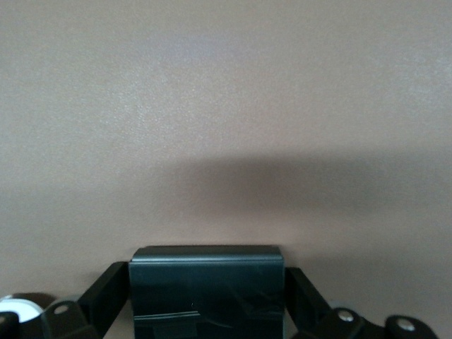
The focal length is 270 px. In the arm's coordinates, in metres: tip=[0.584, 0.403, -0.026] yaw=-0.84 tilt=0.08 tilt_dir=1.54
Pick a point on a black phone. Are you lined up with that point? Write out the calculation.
Black phone: pixel (208, 289)
Going straight down, the gripper lands at: (209, 270)
Gap right in the image ≈ 0.005 m
Gap up in the image ≈ 0.008 m, ignoring height (the point only appears below the landing spot because of the viewpoint)
Image right, in the arm's axes = (cos(yaw), sin(yaw)) = (cos(-0.84), sin(-0.84)) = (0.667, -0.745)
Image up, in the arm's axes = (-sin(yaw), cos(yaw)) = (0.745, 0.667)
Move = gap right × image right + gap up × image up = 0.005 × (0.667, -0.745) + 0.008 × (0.745, 0.667) = (0.009, 0.002) m
Target = tip + move = (0.584, 0.403) + (0.009, 0.002) = (0.593, 0.405) m
Distance to move = √(0.009² + 0.002²) = 0.009 m
Lined up (within 0.02 m)? 0.009 < 0.02, so yes
